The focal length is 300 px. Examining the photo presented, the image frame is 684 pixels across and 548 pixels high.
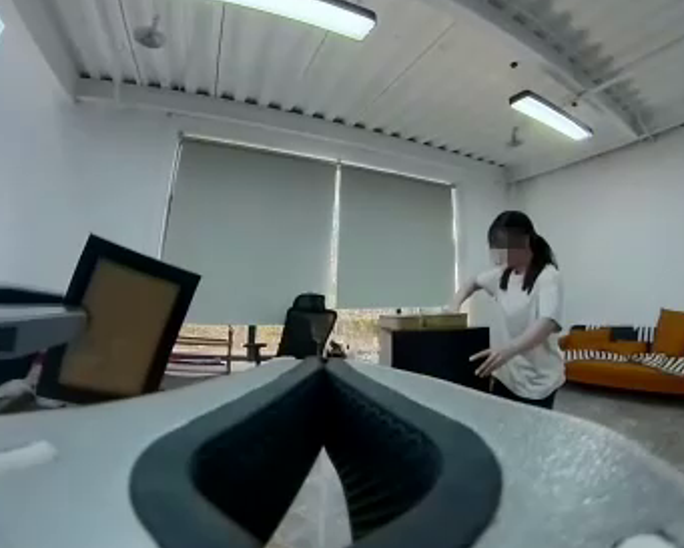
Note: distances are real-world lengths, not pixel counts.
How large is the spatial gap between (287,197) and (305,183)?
0.831 ft

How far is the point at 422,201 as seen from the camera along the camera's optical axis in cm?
358.8

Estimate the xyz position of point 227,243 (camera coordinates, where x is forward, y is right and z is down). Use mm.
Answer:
(2672, -1054, -256)

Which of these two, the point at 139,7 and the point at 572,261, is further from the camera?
the point at 572,261

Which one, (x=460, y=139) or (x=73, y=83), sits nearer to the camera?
(x=73, y=83)

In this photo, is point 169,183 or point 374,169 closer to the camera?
point 169,183

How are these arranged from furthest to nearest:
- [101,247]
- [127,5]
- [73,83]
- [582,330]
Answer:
[582,330] > [73,83] > [127,5] > [101,247]

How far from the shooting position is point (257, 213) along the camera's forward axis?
9.139 ft

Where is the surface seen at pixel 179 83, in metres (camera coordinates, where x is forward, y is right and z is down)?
(2.084, -1.432, -1.613)

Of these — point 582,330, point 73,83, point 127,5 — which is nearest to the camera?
point 127,5

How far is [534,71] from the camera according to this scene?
1.816 metres

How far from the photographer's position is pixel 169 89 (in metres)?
2.149

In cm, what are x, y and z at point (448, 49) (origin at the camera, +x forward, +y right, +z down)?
(170.1, 78.1, -154.5)

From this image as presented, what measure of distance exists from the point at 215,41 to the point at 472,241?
11.465 feet

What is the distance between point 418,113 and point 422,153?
27.95 inches

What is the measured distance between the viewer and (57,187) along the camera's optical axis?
1.919 m

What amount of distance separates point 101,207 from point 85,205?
0.147m

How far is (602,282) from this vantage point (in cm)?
292.8

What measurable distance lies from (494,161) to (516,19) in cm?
249.1

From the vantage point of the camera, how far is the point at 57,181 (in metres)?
1.913

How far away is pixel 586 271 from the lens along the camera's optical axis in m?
3.098

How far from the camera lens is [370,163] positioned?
3.213m

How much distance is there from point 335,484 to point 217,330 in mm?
1626
